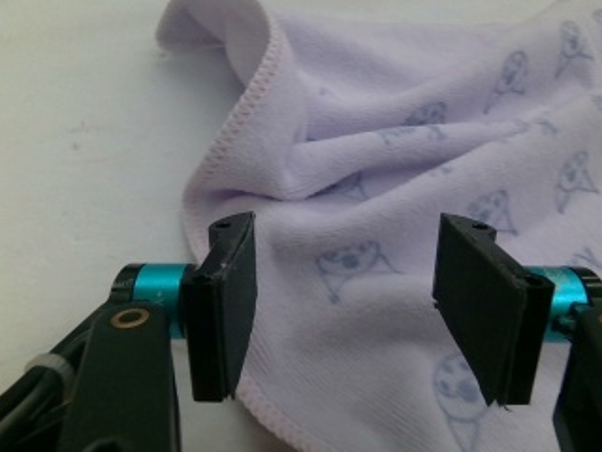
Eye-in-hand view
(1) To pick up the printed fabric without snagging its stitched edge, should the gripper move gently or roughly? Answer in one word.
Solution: Gently
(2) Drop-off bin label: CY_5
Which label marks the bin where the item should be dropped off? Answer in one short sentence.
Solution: The item should go in the bin labelled CY_5.
(3) How far does the camera sit from the towel at x=473, y=142 in centimetres?
Solution: Estimated at 13.7 centimetres.
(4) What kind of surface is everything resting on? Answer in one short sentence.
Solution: It is resting on a plain, whitish flat surface.
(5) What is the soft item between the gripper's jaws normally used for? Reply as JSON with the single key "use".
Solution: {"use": "wiping or drying things"}
(6) Can you tell how far the spot at x=15, y=46 is from the camera in centimetres?
Solution: Around 17.6 centimetres.
